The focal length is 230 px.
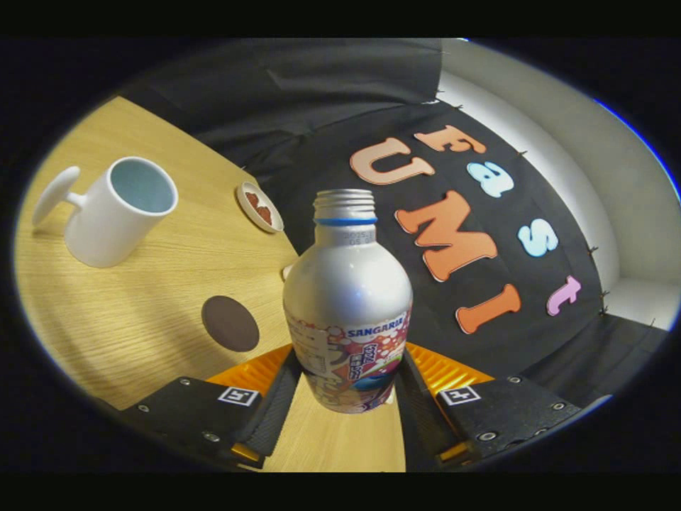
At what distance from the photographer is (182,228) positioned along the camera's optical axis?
28.0 cm

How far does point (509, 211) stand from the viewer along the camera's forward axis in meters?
0.723

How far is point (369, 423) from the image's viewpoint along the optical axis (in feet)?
1.348

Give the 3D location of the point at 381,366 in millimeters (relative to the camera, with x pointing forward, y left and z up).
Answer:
(106, -21, -66)

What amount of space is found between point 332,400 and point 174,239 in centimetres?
28.6

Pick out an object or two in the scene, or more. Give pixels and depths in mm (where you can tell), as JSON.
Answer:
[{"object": "bottle", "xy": [348, 305], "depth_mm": 91}, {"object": "small round dish", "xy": [259, 207]}, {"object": "tabletop", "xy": [133, 334]}, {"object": "cup", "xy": [113, 209]}, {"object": "coaster", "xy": [230, 323], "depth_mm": 278}]

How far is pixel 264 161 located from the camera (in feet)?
2.815

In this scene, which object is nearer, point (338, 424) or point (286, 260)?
point (338, 424)

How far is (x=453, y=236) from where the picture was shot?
76.6cm

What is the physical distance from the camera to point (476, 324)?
28.11 inches

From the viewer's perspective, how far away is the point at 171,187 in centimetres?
15.0

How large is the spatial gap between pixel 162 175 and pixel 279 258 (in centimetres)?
49.1

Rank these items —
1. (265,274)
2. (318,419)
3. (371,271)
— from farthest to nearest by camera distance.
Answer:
(265,274), (318,419), (371,271)

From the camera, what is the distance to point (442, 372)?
0.095 metres

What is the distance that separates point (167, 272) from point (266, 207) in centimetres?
51.7

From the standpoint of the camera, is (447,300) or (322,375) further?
(447,300)

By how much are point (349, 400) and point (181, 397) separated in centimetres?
9.5

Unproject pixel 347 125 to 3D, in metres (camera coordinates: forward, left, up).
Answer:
(0.855, -0.029, 0.642)
